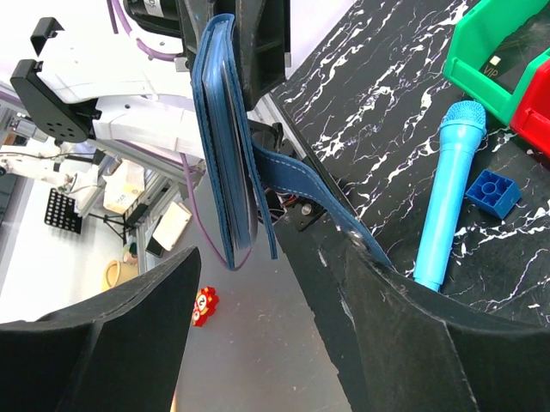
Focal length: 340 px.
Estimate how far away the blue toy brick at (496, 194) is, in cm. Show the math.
True size ~ 4.5 cm
Opposite edges: (477, 179), (512, 207)
Size in pixels = sqrt((512 - 477)**2 + (207 - 179)**2) = 45 px
Distance from the camera = focal length * true size / size in pixels = 340 * 4.5 / 45 = 34.0 cm
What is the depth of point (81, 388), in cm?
6.2
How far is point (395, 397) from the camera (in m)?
0.089
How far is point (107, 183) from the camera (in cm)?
105.0
